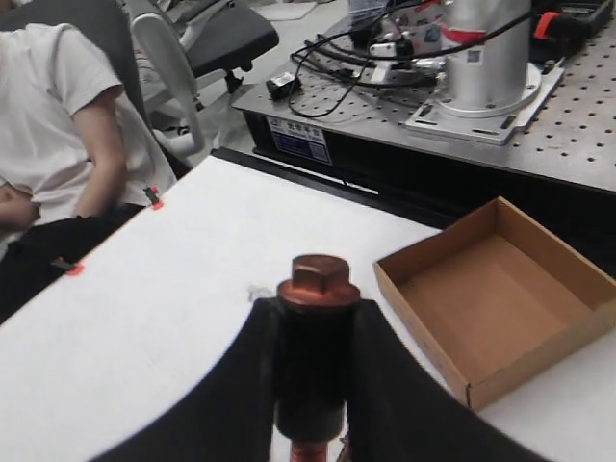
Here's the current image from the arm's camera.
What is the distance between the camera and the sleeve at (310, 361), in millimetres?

I'd estimate 103 mm.

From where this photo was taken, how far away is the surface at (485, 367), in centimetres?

It's roughly 40 cm from the lens.

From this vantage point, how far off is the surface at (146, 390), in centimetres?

It's roughly 48 cm from the lens.

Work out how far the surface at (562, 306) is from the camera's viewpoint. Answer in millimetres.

422 mm, roughly.

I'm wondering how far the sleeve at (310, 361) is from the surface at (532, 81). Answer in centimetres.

56 cm

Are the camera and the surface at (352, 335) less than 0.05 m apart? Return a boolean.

False

